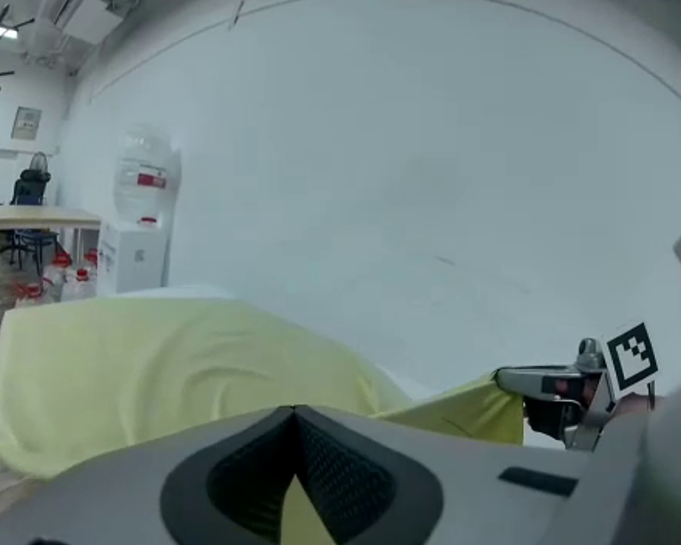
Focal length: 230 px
(1) What distance separates pixel x=372, y=286 from the camera?
Options: 36.9 centimeters | 78.0 centimeters
Solution: 78.0 centimeters
(2) How far from the camera would you say pixel x=249, y=402 is?
Options: 31.0 centimeters | 19.7 centimeters
Solution: 31.0 centimeters
(3) What's the camera depth reading for pixel x=396, y=345?
Options: 130.3 centimeters | 76.3 centimeters
Solution: 76.3 centimeters
(4) Say which is more distant from the camera: pixel x=220, y=391 or pixel x=258, y=266.
Options: pixel x=258, y=266 | pixel x=220, y=391
Solution: pixel x=258, y=266
(5) 59 centimeters — is pixel x=199, y=155 closer than that to the camera?
Options: No | Yes
Solution: No
(6) Taking 200 centimeters as the threshold, is pixel x=196, y=275 beyond it from the camera?
Options: No | Yes
Solution: No
(7) I want to know how far pixel x=258, y=266 is from pixel x=196, y=275.
Options: 83.2 centimeters | 17.6 centimeters | 181.0 centimeters | 38.2 centimeters
Solution: 38.2 centimeters
